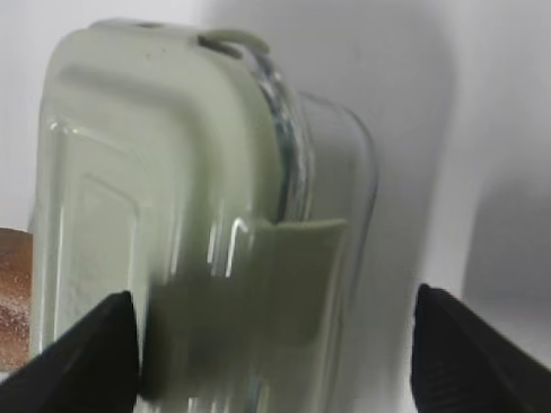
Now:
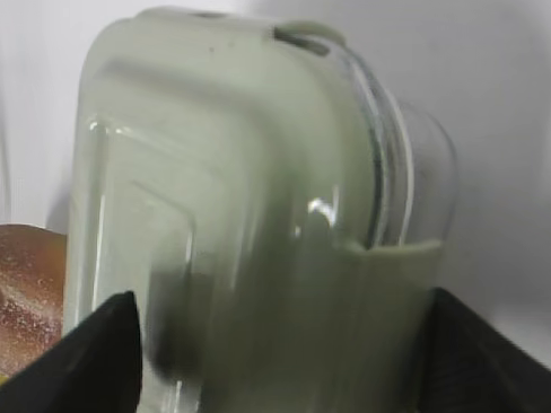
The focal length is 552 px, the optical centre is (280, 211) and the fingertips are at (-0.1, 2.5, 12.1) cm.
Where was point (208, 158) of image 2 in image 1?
[145, 152]
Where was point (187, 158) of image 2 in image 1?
[130, 152]
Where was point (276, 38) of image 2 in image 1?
[200, 45]
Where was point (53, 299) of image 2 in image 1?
[29, 295]
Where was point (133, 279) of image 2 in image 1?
[89, 266]
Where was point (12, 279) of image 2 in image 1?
out of view
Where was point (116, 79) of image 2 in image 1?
[73, 84]
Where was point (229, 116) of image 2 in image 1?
[161, 114]
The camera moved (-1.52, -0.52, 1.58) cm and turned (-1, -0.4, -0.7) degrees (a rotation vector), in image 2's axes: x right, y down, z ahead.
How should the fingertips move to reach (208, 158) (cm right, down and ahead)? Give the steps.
In image 1: (145, 152)
Lens distortion: small
Without the rotation = (145, 152) rotated by (1, 0.4, 0.7) degrees = (150, 141)
Shift in x = 150 - 208 = -58 px
Pixels from centre = 150 - 280 = -130 px
Depth = (focal length * move right - pixels from centre * move ahead) / shift = (552 * (-1.52) - (-130) * 1.58) / (-58) = (-839.04 - (-205.4)) / (-58) = -633.64 / (-58) = 10.9 cm
Right of the camera = (x - centre x) * depth / focal length = (208 - 280) * 10.9 / 552 = -1.4 cm
Down from the camera = (y - centre y) * depth / focal length = (158 - 211) * 10.9 / 552 = -1.0 cm
Offset = (right, down, depth) - fingertips = (-1.4, -1.0, 10.9) - (-0.1, 2.5, 12.1) = (-1.3, -3.5, -1.2) cm
Would closing now pinch that exact spot? no
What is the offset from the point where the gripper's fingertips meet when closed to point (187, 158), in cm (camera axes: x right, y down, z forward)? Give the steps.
In image 1: (130, 152)
Lens distortion: small
Without the rotation = (130, 152) rotated by (1, 0.4, 0.7) degrees = (135, 141)
Shift in x = 135 - 187 = -52 px
Pixels from centre = 135 - 280 = -145 px
Depth = (focal length * move right - pixels from centre * move ahead) / shift = (552 * (-1.52) - (-145) * 1.58) / (-52) = (-839.04 - (-229.1)) / (-52) = -609.94 / (-52) = 11.7 cm
Right of the camera = (x - centre x) * depth / focal length = (187 - 280) * 11.7 / 552 = -2.0 cm
Down from the camera = (y - centre y) * depth / focal length = (158 - 211) * 11.7 / 552 = -1.1 cm
Offset = (right, down, depth) - fingertips = (-2.0, -1.1, 11.7) - (-0.1, 2.5, 12.1) = (-1.9, -3.6, -0.4) cm
Would closing now pinch that exact spot? no
